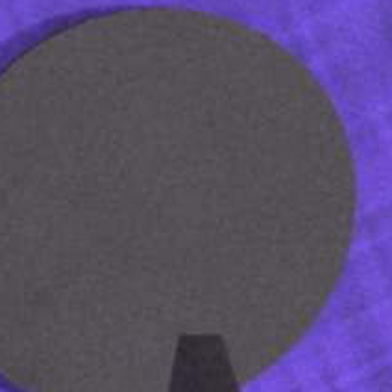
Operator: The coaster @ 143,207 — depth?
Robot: 18.5 cm
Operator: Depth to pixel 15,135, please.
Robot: 17.2 cm
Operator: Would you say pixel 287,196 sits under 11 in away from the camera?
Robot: Yes
